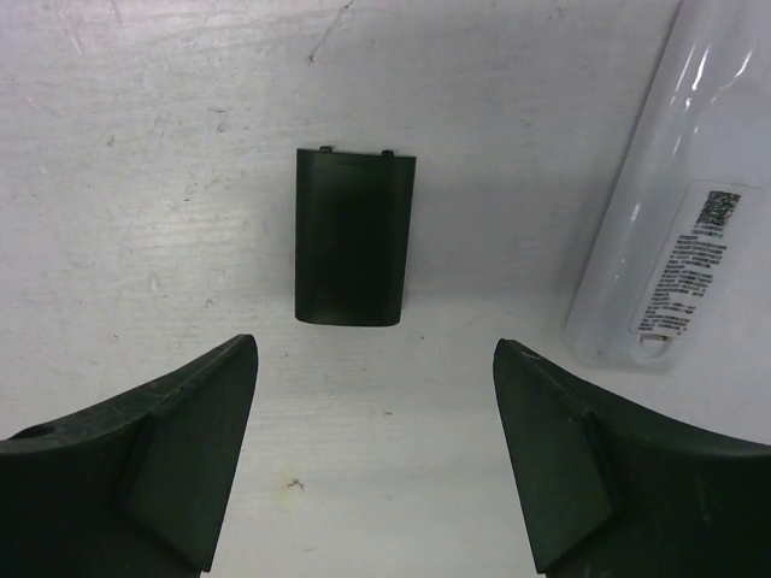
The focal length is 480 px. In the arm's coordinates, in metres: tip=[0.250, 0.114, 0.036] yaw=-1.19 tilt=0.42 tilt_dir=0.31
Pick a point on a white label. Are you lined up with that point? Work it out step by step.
White label: pixel (687, 258)
Going straight down, the gripper lands at: (372, 307)
Offset right in the image ≈ 0.105 m
Offset up in the image ≈ 0.023 m
Image right, in the arm's axes = (cos(yaw), sin(yaw)) = (cos(-1.19), sin(-1.19)) = (0.372, -0.928)
Image up, in the arm's axes = (-sin(yaw), cos(yaw)) = (0.928, 0.372)
Move = offset right × image right + offset up × image up = 0.105 × (0.372, -0.928) + 0.023 × (0.928, 0.372) = (0.060, -0.089) m
New position = tip + move = (0.250, 0.114) + (0.060, -0.089) = (0.310, 0.025) m
Length of the move = √(0.060² + (-0.089)²) = 0.107 m
Lined up (within 0.02 m)? 0.107 ≥ 0.02, so no
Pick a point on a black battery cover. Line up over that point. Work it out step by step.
Black battery cover: pixel (355, 235)
Going straight down, the gripper lands at: (372, 307)
Offset right in the image ≈ -0.005 m
Offset up in the image ≈ 0.027 m
Image right, in the arm's axes = (cos(yaw), sin(yaw)) = (cos(-1.19), sin(-1.19)) = (0.372, -0.928)
Image up, in the arm's axes = (-sin(yaw), cos(yaw)) = (0.928, 0.372)
Move = offset right × image right + offset up × image up = -0.005 × (0.372, -0.928) + 0.027 × (0.928, 0.372) = (0.023, 0.015) m
New position = tip + move = (0.250, 0.114) + (0.023, 0.015) = (0.273, 0.129) m
Length of the move = √(0.023² + 0.015²) = 0.027 m
Lined up before the move (within 0.02 m)? 0.027 ≥ 0.02, so no
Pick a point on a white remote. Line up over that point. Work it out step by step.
White remote: pixel (627, 241)
Going straight down, the gripper lands at: (372, 307)
Offset right in the image ≈ 0.086 m
Offset up in the image ≈ 0.027 m
Image right, in the arm's axes = (cos(yaw), sin(yaw)) = (cos(-1.19), sin(-1.19)) = (0.372, -0.928)
Image up, in the arm's axes = (-sin(yaw), cos(yaw)) = (0.928, 0.372)
Move = offset right × image right + offset up × image up = 0.086 × (0.372, -0.928) + 0.027 × (0.928, 0.372) = (0.057, -0.070) m
New position = tip + move = (0.250, 0.114) + (0.057, -0.070) = (0.307, 0.044) m
Length of the move = √(0.057² + (-0.070)²) = 0.090 m
Lined up before the move (within 0.02 m)? 0.090 ≥ 0.02, so no
